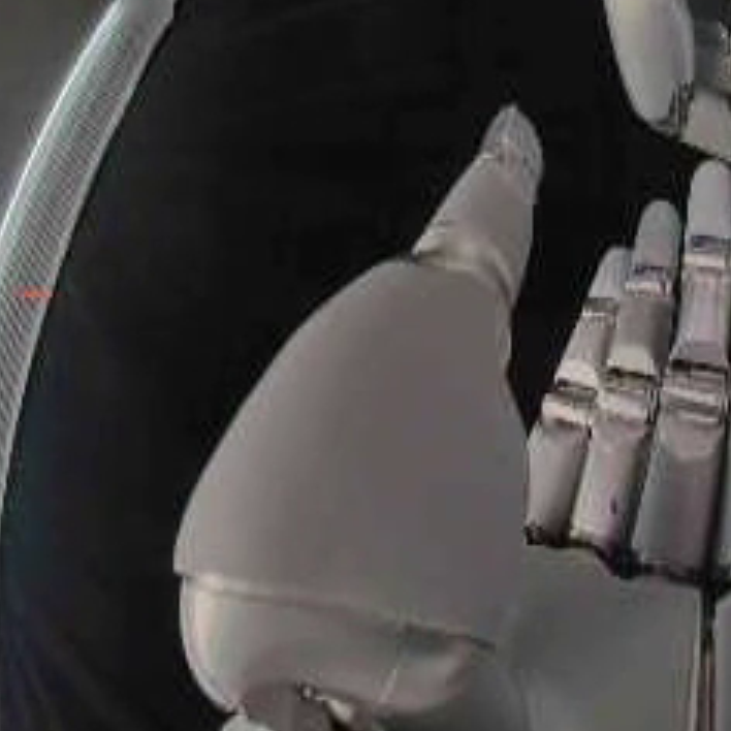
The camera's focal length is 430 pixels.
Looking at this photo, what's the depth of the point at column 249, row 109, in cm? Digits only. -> 117.0
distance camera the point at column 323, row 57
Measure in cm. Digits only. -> 112.8
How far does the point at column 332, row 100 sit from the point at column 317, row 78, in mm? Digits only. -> 115
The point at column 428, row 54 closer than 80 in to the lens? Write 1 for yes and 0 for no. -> 1
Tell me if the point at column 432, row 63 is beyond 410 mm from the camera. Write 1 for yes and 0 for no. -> 1
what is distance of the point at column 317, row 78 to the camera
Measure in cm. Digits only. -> 110.5
